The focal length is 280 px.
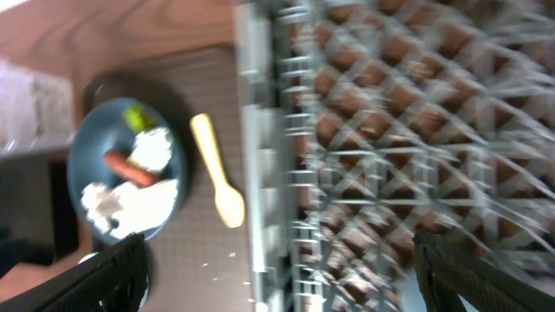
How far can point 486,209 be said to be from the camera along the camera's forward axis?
0.27m

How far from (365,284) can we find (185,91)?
0.35 m

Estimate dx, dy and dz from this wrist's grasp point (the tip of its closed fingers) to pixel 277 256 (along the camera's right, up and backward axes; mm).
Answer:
(4, -73, -201)

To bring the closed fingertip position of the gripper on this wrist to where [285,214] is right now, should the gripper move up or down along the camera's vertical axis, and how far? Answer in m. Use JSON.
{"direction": "down", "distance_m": 0.033}

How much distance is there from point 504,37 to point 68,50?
0.62 meters

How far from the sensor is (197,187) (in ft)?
1.31

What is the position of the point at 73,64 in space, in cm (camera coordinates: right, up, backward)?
(-34.9, 15.6, -48.2)

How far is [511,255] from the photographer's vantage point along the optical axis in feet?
0.88

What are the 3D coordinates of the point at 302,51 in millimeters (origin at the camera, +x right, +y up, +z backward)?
(33, 123, -335)

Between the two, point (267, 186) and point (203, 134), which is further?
point (203, 134)

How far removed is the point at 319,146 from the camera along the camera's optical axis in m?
0.33

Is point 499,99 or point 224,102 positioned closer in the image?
point 499,99

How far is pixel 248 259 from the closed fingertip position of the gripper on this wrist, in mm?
305

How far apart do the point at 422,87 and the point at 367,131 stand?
0.07 m

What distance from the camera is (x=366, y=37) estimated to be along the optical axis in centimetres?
30.8

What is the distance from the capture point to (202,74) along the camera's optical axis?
39.1 centimetres

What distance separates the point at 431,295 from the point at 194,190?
356 millimetres

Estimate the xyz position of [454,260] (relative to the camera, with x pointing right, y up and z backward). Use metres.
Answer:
(0.049, -0.029, -0.075)

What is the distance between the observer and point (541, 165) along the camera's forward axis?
0.26 m

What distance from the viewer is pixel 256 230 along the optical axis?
26.5 cm

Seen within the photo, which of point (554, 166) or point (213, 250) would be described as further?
point (213, 250)

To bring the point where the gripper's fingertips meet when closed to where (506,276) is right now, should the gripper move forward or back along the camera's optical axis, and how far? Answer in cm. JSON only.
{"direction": "back", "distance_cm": 3.0}

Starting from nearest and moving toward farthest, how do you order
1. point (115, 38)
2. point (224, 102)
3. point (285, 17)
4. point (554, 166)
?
point (554, 166)
point (285, 17)
point (224, 102)
point (115, 38)

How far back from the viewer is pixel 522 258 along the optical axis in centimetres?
26.7

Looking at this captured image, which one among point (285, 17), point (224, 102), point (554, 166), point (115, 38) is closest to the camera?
point (554, 166)

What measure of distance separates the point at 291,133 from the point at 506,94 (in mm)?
216

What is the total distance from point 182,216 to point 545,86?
43.9 cm
